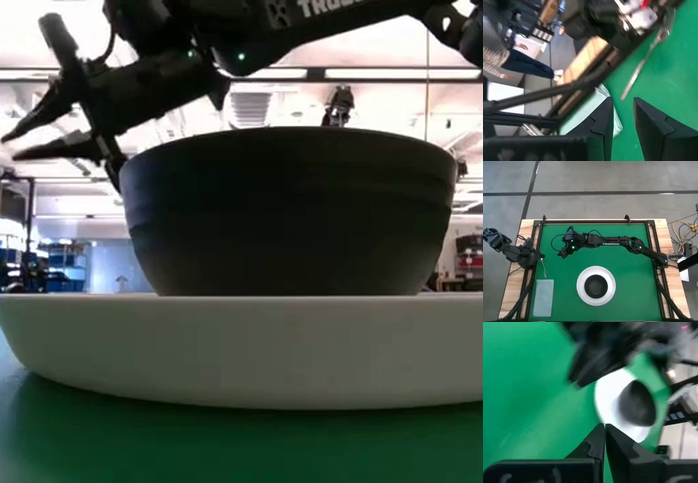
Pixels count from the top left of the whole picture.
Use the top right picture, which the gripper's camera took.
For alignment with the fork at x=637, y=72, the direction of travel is right.
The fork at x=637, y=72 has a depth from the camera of 30 centimetres.
